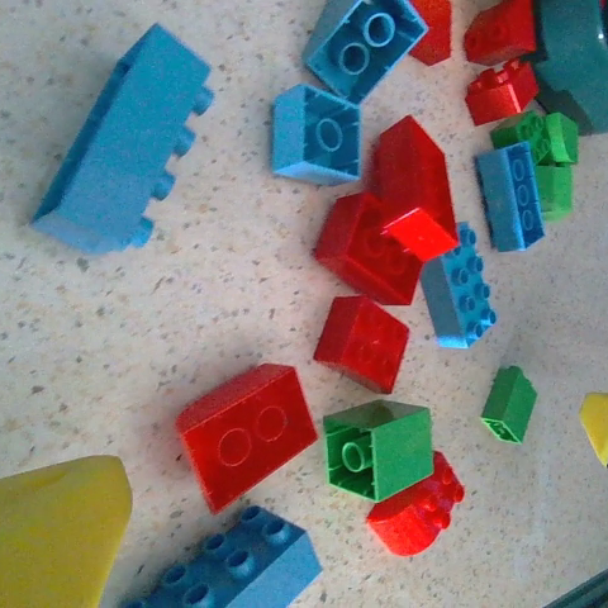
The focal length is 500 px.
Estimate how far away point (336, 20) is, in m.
0.205
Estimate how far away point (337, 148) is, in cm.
20.6
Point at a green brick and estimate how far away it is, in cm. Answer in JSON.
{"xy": [379, 449], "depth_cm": 20.3}
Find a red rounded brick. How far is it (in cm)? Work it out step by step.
Pixel: (417, 511)
Endpoints: (382, 543), (456, 477)
Size in pixels = sqrt((456 - 382)^2 + (543 - 477)^2) = 99 px
Real size ≈ 5.1 cm
Distance = focal length * real size / size in pixels = 500 * 5.1 / 99 = 25.8 cm
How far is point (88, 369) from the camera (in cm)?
15.5
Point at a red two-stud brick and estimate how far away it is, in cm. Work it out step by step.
Pixel: (247, 435)
Endpoints: (193, 464), (304, 398)
Size in pixels = sqrt((304 - 193)^2 + (464 - 398)^2) = 129 px
Real size ≈ 4.6 cm
Distance = focal length * real size / size in pixels = 500 * 4.6 / 129 = 17.8 cm
